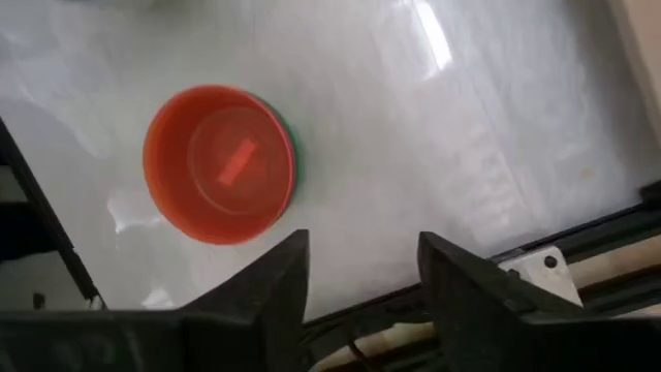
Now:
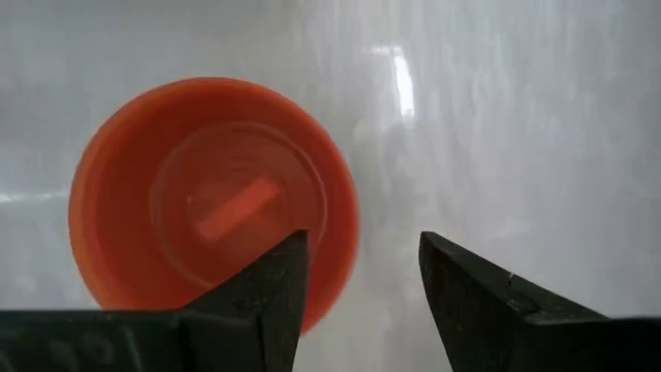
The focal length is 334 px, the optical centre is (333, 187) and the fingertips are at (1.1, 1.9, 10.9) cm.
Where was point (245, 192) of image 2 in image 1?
[239, 150]
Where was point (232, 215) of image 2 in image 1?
[236, 166]
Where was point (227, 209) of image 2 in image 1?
[232, 162]
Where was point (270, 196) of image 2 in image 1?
[253, 149]
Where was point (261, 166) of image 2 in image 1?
[245, 131]
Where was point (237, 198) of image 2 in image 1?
[235, 155]
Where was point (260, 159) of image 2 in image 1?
[244, 127]
